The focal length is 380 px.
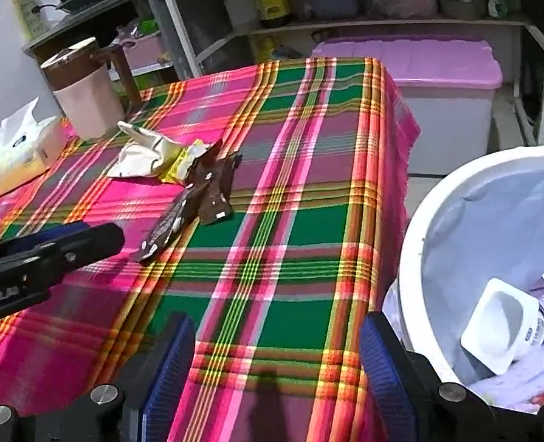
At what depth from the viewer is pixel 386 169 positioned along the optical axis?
0.964 feet

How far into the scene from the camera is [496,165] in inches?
9.31

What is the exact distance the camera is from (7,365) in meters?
0.219

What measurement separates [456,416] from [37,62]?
1692mm

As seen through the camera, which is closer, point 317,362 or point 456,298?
point 317,362

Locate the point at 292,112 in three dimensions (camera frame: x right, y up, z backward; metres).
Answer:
(0.021, 0.112, -0.377)

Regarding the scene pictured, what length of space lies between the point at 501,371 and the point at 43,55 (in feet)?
5.519

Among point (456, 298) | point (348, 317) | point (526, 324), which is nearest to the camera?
point (348, 317)

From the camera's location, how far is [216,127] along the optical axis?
400mm

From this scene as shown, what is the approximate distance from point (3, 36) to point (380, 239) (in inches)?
61.94

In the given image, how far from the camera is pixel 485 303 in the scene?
263 millimetres

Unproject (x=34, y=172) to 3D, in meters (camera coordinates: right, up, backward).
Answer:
(-0.333, 0.069, -0.448)

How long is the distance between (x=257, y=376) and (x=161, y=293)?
0.309ft

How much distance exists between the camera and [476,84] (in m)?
0.728

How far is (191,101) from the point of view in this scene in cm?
48.1

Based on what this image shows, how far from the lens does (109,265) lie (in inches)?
10.83

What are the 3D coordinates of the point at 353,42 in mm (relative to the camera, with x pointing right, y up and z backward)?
(253, 556, -1055)

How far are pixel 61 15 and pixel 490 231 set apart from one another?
5.661ft

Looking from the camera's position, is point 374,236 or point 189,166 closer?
point 374,236

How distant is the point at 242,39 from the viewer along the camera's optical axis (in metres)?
1.275

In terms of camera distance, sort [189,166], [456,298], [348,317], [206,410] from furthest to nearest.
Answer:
[189,166], [456,298], [348,317], [206,410]

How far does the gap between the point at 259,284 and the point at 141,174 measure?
0.180m

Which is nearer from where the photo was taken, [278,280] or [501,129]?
[278,280]
